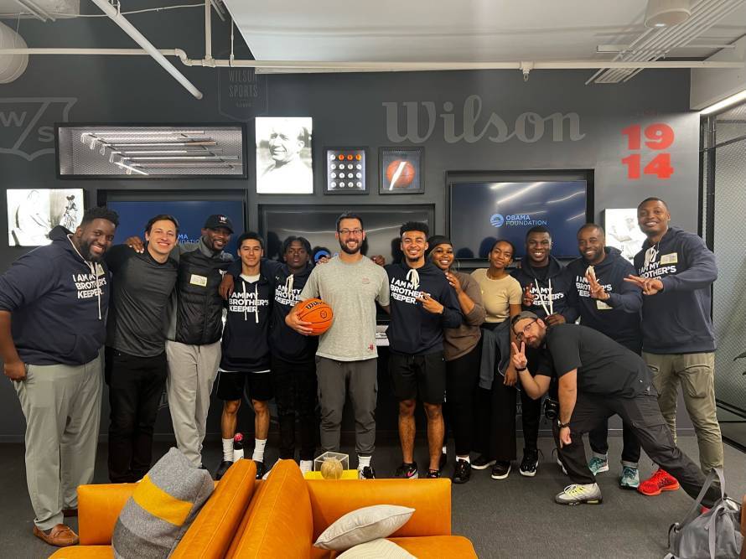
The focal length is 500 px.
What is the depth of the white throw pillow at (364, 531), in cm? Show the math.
Opposite edges: (315, 542), (414, 511)
Physical size ≈ 36.7 cm
Size in the image = √((414 - 315)² + (542 - 511)²) = 104 px
Depth = focal length · physical size / size in the image = 500 · 36.7 / 104 = 176.4 cm
